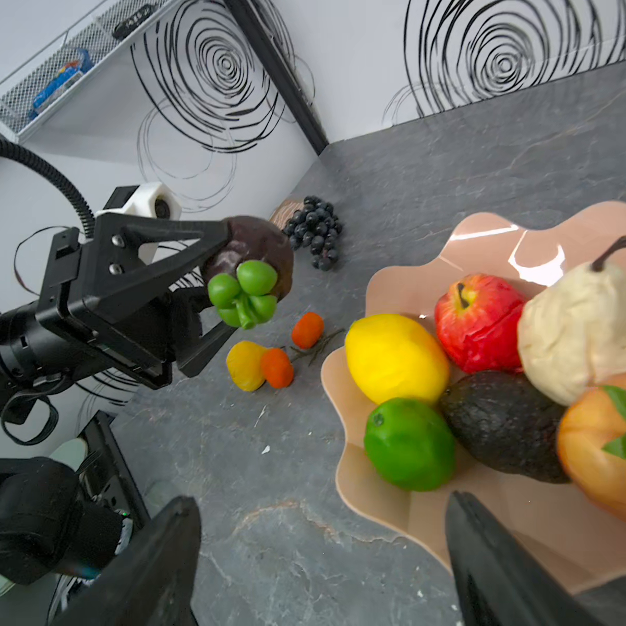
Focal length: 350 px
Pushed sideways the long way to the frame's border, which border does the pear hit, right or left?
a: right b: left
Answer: b
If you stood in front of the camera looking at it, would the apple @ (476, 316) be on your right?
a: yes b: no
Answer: b
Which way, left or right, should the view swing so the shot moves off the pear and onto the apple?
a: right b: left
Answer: b
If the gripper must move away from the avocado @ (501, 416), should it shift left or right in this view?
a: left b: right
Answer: a
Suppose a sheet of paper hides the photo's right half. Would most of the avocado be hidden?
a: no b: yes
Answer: b
